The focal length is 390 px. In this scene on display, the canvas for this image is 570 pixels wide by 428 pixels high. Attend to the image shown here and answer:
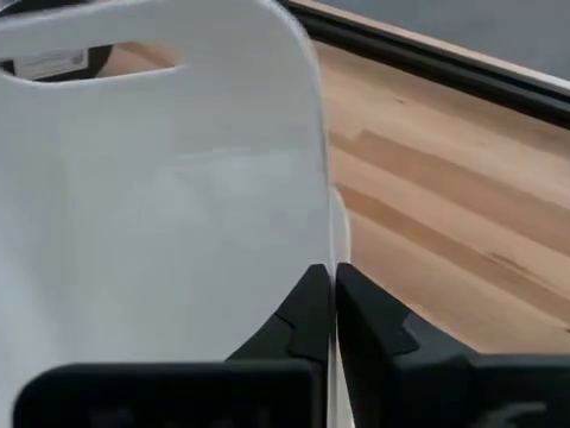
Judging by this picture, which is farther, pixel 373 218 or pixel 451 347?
pixel 373 218

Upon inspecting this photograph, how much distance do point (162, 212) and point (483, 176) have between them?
0.811ft

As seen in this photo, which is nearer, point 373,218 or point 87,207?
point 87,207

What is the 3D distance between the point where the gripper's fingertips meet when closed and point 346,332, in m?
0.025

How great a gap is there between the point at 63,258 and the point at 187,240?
0.219 ft

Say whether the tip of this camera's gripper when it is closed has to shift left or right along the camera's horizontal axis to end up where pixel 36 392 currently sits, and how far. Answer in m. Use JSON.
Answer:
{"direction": "left", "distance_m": 0.037}

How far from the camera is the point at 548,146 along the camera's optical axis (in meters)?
0.299

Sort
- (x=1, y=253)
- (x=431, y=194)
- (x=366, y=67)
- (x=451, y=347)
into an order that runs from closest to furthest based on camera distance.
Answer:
(x=451, y=347)
(x=1, y=253)
(x=431, y=194)
(x=366, y=67)

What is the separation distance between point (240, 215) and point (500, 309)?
7.94 inches

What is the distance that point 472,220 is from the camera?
11.58 inches

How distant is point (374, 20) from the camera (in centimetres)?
38.1

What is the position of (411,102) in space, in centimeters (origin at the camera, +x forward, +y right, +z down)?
(34.1, 11.3, -9.9)

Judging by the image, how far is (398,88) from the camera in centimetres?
35.0

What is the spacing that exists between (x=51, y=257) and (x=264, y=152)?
12.5 centimetres

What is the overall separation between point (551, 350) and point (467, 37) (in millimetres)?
273

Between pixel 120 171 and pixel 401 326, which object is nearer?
pixel 401 326

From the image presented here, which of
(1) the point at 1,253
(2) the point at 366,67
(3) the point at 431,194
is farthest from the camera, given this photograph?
(2) the point at 366,67

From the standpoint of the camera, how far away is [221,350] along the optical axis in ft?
0.645

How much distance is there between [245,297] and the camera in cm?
19.6

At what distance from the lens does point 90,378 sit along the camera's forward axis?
35 millimetres

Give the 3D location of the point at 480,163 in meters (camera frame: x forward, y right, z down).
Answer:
(0.308, 0.159, -0.041)

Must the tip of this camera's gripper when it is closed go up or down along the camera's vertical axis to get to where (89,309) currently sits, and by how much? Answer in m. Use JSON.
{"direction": "down", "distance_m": 0.032}

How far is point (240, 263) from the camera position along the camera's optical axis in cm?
19.6

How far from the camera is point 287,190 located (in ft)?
0.622

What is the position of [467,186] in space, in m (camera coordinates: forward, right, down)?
(0.304, 0.146, -0.022)

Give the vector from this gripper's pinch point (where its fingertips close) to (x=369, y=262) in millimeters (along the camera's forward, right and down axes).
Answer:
(193, 53, 19)

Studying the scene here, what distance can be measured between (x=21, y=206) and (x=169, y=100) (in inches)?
3.74
